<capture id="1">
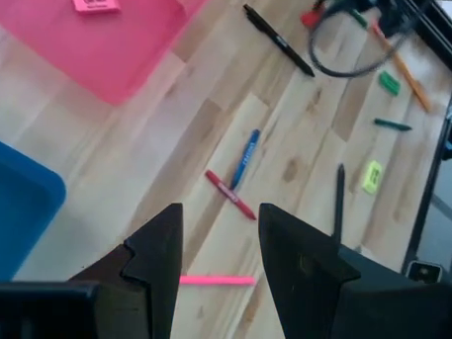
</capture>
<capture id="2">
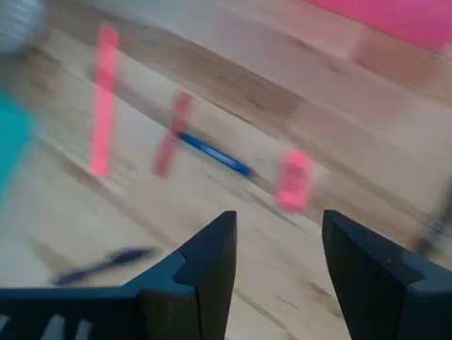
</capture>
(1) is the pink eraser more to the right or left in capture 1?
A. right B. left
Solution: B
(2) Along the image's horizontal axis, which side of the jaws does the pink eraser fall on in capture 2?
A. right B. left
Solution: A
